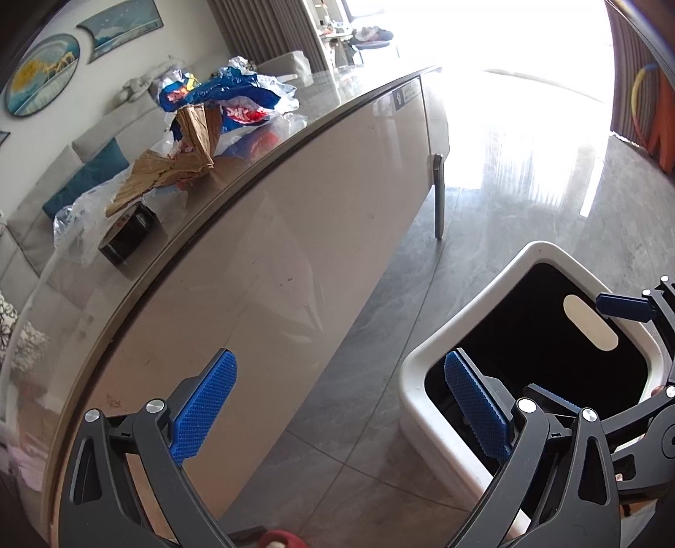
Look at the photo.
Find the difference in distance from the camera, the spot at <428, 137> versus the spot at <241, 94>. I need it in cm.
Close to 22.5 cm.
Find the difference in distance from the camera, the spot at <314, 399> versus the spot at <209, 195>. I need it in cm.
Close to 31.1 cm.
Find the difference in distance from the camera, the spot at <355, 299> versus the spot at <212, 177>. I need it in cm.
Close to 16.2 cm.
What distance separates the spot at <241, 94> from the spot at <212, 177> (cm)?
I get 7.8 cm.
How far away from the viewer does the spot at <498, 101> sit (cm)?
125.2 cm from the camera.
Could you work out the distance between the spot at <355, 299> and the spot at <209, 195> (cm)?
About 22.1 cm apart.
